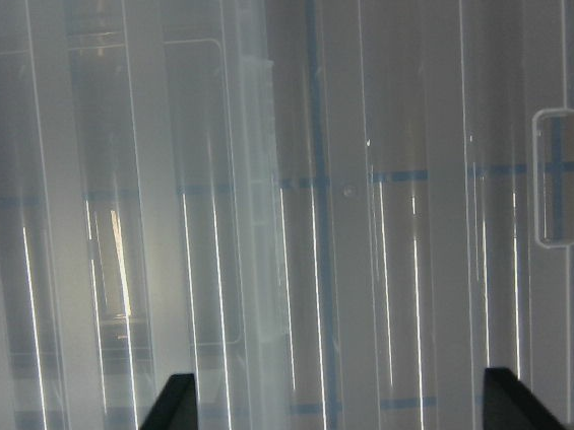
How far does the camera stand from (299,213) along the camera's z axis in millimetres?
478

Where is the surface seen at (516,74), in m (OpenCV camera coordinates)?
(0.228, -0.140, 0.461)

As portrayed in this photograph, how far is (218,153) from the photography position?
473 millimetres

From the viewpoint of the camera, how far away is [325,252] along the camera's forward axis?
0.482 meters

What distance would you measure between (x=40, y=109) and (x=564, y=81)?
0.521m

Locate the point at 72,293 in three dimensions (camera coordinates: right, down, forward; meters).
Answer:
(-0.219, 0.080, 0.490)

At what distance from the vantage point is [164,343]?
1.616 ft

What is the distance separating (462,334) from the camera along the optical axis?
48.7cm

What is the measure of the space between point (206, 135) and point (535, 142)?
1.083 feet

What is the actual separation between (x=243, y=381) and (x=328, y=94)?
0.307 m

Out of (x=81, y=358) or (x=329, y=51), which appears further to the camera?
(x=81, y=358)

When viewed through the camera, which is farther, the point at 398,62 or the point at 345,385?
the point at 345,385

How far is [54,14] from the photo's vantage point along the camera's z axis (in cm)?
46.3

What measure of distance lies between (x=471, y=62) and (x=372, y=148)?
0.130 m

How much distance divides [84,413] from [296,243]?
28.5 centimetres

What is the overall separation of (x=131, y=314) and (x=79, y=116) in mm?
206

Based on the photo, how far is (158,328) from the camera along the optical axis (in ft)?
1.611

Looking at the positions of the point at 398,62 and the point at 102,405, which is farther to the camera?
the point at 102,405

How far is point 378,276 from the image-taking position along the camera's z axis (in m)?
0.483

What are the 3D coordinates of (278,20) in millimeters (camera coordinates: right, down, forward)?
(-8, -190, 461)

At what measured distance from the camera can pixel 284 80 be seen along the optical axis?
46.6cm
